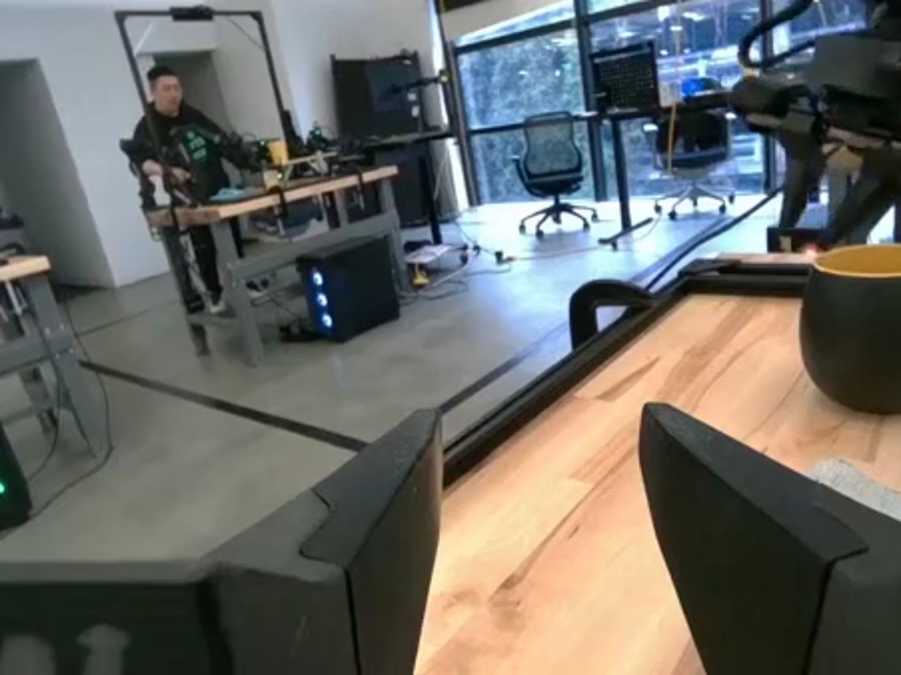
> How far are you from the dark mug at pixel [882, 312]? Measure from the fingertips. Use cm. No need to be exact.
about 41 cm
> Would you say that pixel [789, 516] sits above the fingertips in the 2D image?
no
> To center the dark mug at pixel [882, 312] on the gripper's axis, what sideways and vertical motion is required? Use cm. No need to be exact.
26 cm right, 8 cm down
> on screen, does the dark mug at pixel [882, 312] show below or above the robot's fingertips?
above
